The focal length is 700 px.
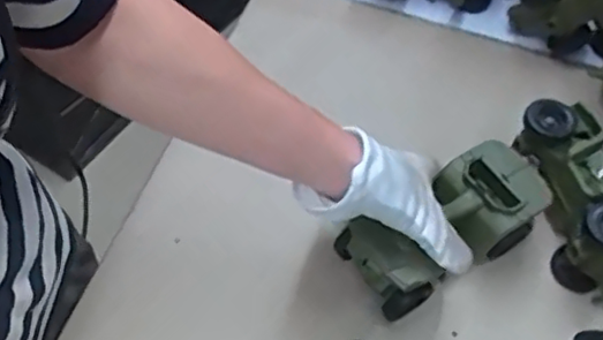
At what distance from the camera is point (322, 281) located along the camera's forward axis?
1.965 ft

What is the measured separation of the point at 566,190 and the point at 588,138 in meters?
0.05

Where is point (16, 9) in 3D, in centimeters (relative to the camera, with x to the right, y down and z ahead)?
(-14.5, -8.2, 35.1)

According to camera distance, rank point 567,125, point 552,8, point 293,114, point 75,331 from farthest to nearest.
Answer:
point 552,8, point 567,125, point 75,331, point 293,114

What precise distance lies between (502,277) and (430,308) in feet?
0.25

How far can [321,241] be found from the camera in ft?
1.98

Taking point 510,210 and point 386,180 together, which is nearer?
point 386,180

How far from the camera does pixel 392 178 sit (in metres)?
0.49

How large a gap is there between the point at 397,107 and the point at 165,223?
321 mm

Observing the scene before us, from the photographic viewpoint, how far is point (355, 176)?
47.4 centimetres

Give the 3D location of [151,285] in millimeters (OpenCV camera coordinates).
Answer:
(-129, 100, 597)

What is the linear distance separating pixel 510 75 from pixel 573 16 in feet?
0.28

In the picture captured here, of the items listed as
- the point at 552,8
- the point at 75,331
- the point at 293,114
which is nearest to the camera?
the point at 293,114

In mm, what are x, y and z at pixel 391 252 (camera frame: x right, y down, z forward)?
(69, 64, 544)

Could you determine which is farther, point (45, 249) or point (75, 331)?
point (75, 331)

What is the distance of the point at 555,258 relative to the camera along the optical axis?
2.034ft

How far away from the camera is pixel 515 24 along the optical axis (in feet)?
2.62

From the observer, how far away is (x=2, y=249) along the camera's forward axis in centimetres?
40.2

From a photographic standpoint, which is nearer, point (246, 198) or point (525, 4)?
point (246, 198)

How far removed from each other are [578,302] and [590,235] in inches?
3.07

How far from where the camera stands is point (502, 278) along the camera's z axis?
0.63m

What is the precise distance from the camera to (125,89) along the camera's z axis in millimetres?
418

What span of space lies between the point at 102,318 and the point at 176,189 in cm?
12.7
